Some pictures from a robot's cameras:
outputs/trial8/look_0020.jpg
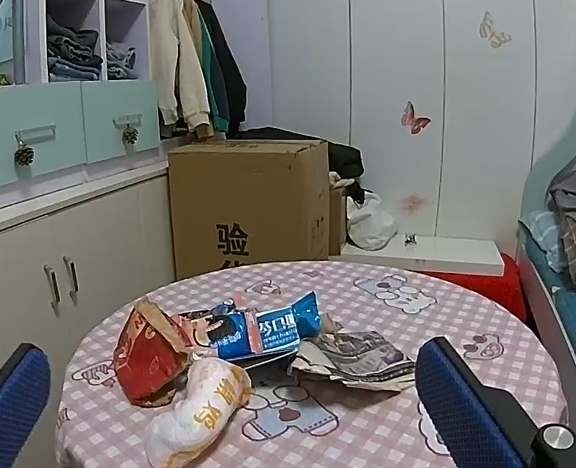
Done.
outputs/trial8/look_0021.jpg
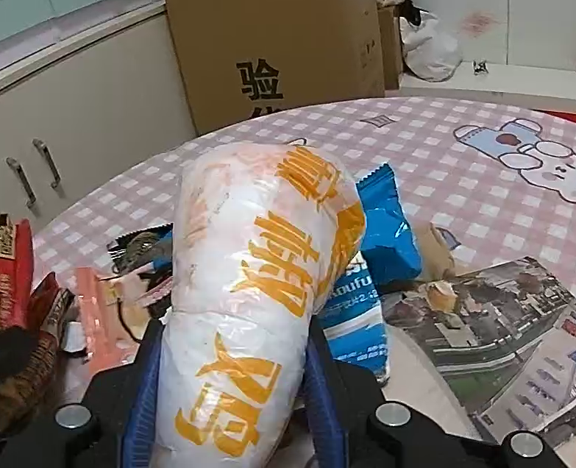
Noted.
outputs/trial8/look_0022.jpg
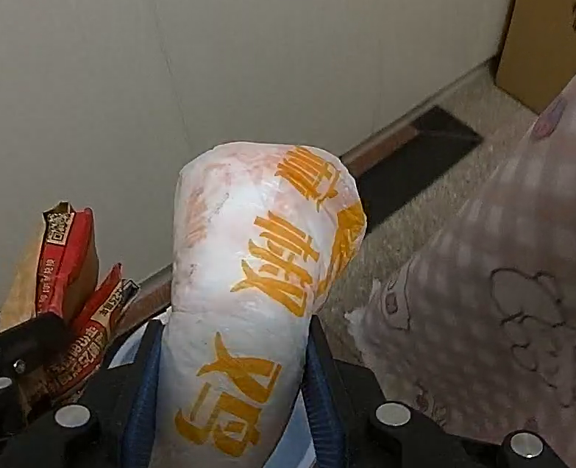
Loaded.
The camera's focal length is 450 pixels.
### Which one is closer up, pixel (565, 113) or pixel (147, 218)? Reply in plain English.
Between pixel (565, 113) and pixel (147, 218), the one that comes first in depth is pixel (565, 113).

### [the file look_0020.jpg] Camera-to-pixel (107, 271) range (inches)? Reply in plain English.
The depth of pixel (107, 271) is 46.4 inches.

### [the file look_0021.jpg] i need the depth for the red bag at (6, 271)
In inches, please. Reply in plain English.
Relative to the camera, the red bag at (6, 271) sits at a depth of 7.0 inches.

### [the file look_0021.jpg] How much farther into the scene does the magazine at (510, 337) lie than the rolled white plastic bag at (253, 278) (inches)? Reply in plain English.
Measured from the camera, the magazine at (510, 337) sits behind the rolled white plastic bag at (253, 278) by 2.6 inches.

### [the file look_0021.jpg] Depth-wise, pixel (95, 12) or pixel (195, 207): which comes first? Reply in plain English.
Of pixel (95, 12) and pixel (195, 207), the lower depth value goes to pixel (195, 207).

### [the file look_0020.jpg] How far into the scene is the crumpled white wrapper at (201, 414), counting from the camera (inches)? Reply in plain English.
Seen from the camera, the crumpled white wrapper at (201, 414) lies at a depth of 13.6 inches.

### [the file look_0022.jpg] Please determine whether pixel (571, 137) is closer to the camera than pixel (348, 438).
no

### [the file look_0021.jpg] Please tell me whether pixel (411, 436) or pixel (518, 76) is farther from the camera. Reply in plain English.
When pixel (411, 436) and pixel (518, 76) are compared by camera distance, the farther is pixel (518, 76).

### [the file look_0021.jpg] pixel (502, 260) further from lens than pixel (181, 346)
yes

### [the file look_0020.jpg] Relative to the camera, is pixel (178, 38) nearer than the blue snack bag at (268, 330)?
no

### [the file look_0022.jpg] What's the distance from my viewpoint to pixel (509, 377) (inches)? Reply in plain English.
Relative to the camera, pixel (509, 377) sits at a depth of 9.3 inches.

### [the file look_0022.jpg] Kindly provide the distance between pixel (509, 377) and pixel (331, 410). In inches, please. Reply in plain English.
The estimated distance from pixel (331, 410) to pixel (509, 377) is 7.9 inches.

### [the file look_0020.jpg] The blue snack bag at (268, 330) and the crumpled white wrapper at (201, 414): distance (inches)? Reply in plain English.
A string stretched from the blue snack bag at (268, 330) to the crumpled white wrapper at (201, 414) would measure 6.1 inches.

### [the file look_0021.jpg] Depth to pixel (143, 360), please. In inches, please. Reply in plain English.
Measured from the camera, pixel (143, 360) is 3.9 inches away.

